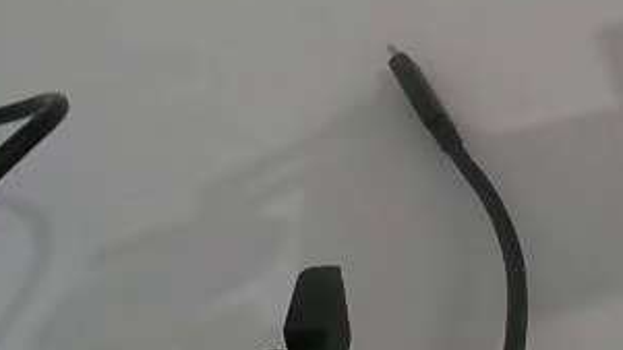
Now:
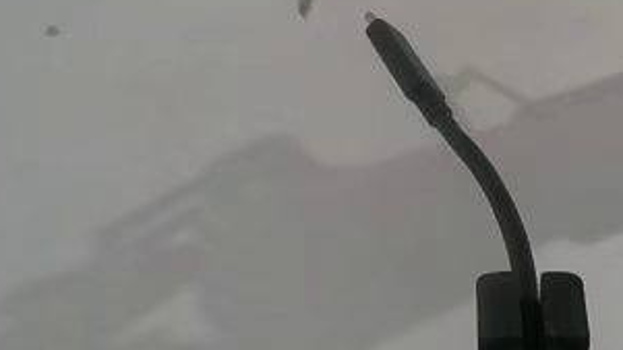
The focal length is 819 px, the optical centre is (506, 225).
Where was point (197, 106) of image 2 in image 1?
[467, 6]
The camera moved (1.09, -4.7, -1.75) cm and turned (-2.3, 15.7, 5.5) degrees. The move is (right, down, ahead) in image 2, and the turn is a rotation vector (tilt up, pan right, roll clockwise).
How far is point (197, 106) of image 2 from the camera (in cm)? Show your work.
Same point in image 1: (467, 6)
Lens distortion: small
With the camera's turn undone = (467, 6) rotated by (2.3, -15.7, -5.5) degrees = (207, -27)
Shift in y = -27 - 106 = -133 px
Pixels from centre = -27 - 225 = -252 px
Depth = (focal length * move down - pixels from centre * move ahead) / shift = (819 * (-4.7) - (-252) * (-1.75)) / (-133) = (-3849.3 - 441) / (-133) = -4290.3 / (-133) = 32.3 cm
